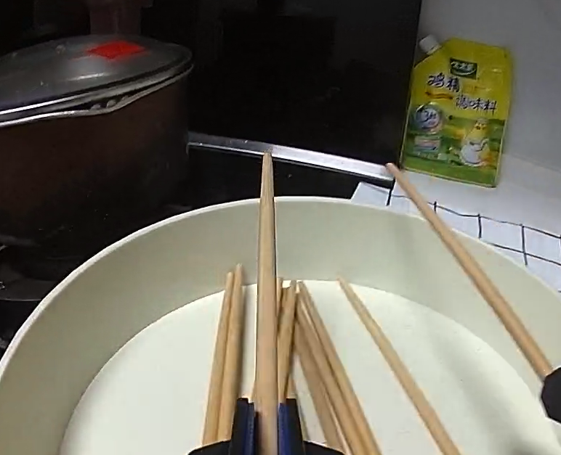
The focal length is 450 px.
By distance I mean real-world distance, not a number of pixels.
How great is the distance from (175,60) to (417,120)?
333 mm

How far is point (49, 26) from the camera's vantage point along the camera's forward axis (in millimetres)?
541

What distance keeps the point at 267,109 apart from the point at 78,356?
0.391 m

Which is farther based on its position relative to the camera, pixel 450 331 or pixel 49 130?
pixel 450 331

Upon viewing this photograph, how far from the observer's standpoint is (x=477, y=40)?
47.2cm

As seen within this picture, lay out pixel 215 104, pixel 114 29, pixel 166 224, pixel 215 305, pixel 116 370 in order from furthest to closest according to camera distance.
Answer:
1. pixel 215 104
2. pixel 114 29
3. pixel 215 305
4. pixel 166 224
5. pixel 116 370

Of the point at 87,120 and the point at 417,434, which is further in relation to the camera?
the point at 87,120

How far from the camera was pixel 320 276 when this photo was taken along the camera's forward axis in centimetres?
29.0

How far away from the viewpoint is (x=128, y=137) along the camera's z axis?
248 mm

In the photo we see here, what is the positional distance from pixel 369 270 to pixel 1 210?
24.0 cm

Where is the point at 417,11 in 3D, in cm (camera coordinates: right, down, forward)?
(14.1, -23.0, 41.0)

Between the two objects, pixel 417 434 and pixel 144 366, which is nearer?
pixel 417 434

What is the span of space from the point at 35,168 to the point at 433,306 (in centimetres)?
25.9

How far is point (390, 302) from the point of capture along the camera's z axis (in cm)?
27.9

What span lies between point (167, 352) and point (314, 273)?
10.8cm

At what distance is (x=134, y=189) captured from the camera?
10.69 inches

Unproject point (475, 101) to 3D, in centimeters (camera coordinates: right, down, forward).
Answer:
(23.4, -15.9, 49.0)

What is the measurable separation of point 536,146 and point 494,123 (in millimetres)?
72

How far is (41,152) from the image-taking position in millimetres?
223

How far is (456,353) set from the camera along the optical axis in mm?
245

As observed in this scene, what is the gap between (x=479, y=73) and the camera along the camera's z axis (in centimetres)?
48.2

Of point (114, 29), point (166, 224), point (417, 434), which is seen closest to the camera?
point (417, 434)

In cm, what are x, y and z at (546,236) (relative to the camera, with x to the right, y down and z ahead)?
(26.8, -0.1, 39.4)
